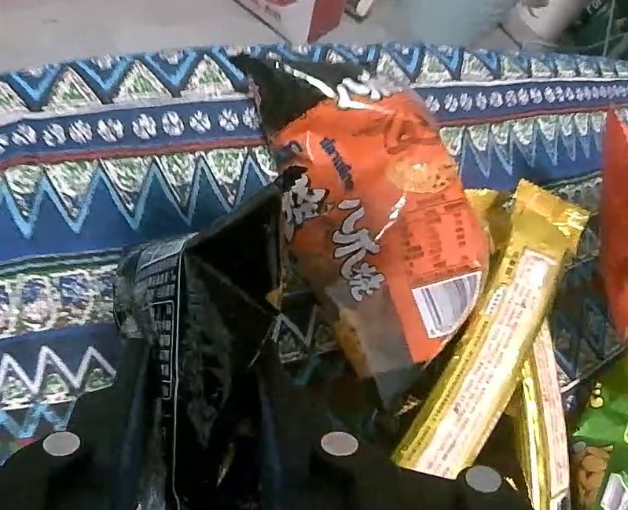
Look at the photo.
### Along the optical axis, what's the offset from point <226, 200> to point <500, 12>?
542 millimetres

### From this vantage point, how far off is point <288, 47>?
251 millimetres

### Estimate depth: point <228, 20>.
728 millimetres

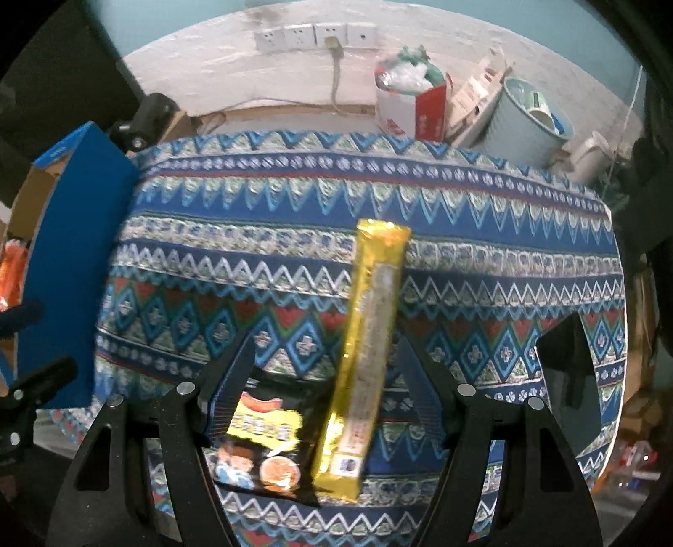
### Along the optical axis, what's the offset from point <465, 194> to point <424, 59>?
239 millimetres

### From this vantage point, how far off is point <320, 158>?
229 millimetres

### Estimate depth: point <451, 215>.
214 millimetres

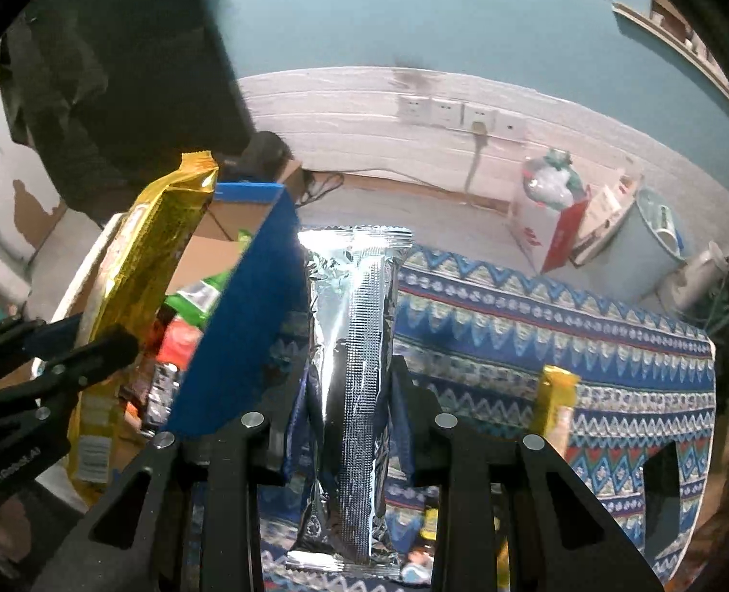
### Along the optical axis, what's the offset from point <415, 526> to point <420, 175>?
653 millimetres

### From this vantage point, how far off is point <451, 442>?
70 millimetres

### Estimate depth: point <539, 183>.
564 millimetres

